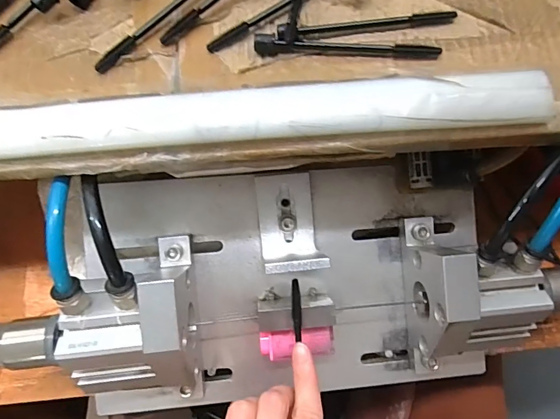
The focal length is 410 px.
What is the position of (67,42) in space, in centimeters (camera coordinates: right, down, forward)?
(-11.8, -9.3, 22.8)

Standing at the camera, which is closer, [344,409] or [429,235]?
[429,235]

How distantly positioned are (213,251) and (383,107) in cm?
15.2

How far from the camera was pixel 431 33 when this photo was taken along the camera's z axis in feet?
0.737

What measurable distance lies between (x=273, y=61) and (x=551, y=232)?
18.0 centimetres

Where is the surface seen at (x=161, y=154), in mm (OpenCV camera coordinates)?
(-60, -28, 206)

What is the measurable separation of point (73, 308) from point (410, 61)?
0.224 m

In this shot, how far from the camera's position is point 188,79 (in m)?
0.220

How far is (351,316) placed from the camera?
0.945ft

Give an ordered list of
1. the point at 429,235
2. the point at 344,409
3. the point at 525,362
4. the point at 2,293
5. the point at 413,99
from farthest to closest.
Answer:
the point at 525,362
the point at 344,409
the point at 2,293
the point at 429,235
the point at 413,99

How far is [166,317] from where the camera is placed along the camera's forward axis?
0.215 meters

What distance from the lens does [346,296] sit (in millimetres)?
287

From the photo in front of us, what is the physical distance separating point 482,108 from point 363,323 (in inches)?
6.50

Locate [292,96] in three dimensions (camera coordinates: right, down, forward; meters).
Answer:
(0.006, -0.056, 0.202)

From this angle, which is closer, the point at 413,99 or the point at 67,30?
the point at 413,99

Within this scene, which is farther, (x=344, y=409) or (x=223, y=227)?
(x=344, y=409)

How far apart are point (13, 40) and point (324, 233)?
0.219 m

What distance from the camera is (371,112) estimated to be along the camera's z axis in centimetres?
19.8

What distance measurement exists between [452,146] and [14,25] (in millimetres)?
250

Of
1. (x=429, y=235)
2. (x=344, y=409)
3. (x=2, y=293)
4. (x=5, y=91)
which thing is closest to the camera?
(x=5, y=91)

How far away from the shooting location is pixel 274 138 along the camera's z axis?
0.203 meters

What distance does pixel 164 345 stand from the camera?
8.48 inches

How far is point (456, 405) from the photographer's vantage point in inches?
16.75
